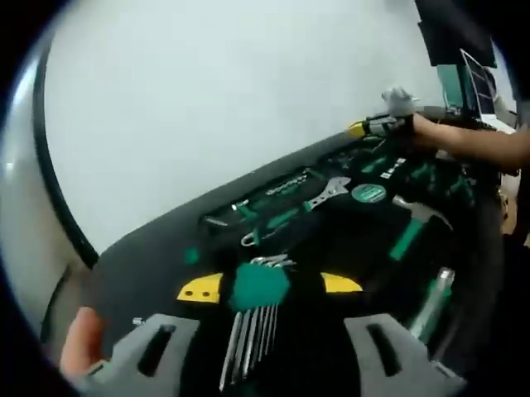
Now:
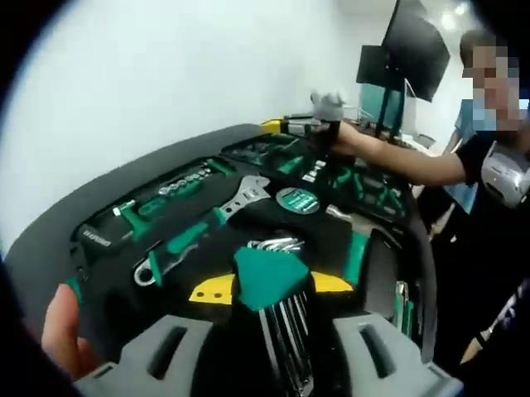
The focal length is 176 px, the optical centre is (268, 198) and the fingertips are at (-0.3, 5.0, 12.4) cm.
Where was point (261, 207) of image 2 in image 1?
[339, 199]
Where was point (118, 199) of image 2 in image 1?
[235, 200]
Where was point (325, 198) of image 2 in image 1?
[392, 190]
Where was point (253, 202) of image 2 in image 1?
[334, 196]
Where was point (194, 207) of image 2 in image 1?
[290, 201]
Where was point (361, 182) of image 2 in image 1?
[435, 174]
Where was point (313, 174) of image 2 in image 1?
[390, 171]
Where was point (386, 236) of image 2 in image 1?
[444, 222]
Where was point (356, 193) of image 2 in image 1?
[427, 184]
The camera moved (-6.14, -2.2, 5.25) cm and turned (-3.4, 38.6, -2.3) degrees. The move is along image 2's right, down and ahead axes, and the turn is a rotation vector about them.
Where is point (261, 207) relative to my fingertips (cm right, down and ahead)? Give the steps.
Same point in image 1: (339, 199)
Lens distortion: too large to triangulate
Depth ≈ 19.4 cm
Right of the camera = (x − centre x) × depth / focal length = (261 − 268) × 19.4 / 176 = -0.8 cm
Down from the camera = (y − centre y) × depth / focal length = (207 − 198) × 19.4 / 176 = 1.0 cm
Offset = (right, down, depth) − fingertips = (-0.8, 1.0, 19.4) − (-0.3, 5.0, 12.4) = (-0.5, -4.0, 7.0) cm
If I closed now, would that point be between the fingertips? no
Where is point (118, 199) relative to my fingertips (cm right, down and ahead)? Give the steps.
Same point in image 1: (235, 200)
Lens distortion: too large to triangulate
Depth ≈ 17.0 cm
Right of the camera ≈ -19.8 cm
Down from the camera ≈ 0.2 cm
Offset = (right, down, depth) − fingertips = (-19.8, 0.2, 17.0) − (-0.3, 5.0, 12.4) = (-19.5, -4.8, 4.6) cm
If I closed now, would that point be between the fingertips? no
